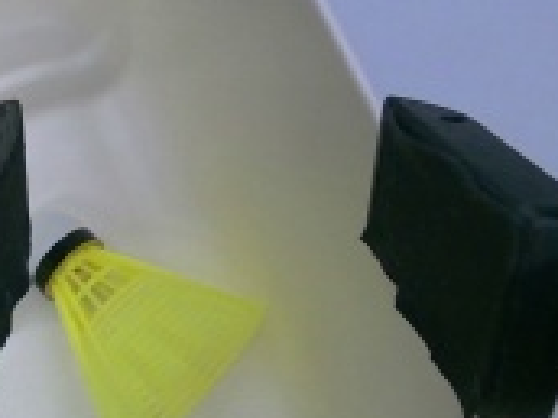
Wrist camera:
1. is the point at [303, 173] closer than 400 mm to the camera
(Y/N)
Y
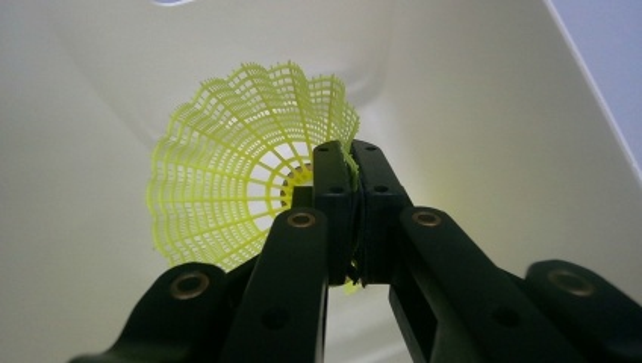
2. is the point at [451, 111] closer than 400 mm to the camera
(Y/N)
Y
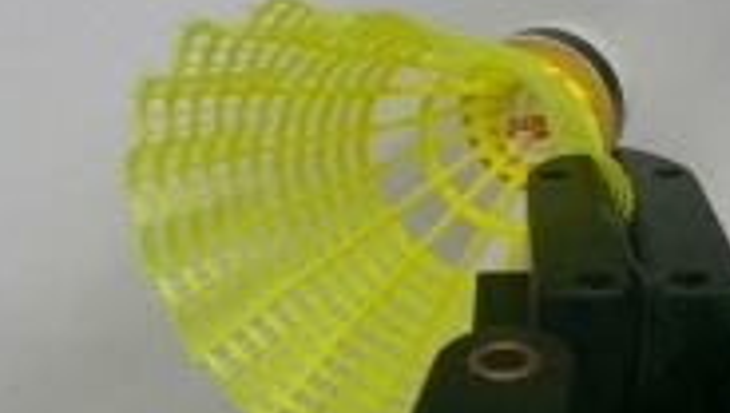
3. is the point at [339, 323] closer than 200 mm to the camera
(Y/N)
Y
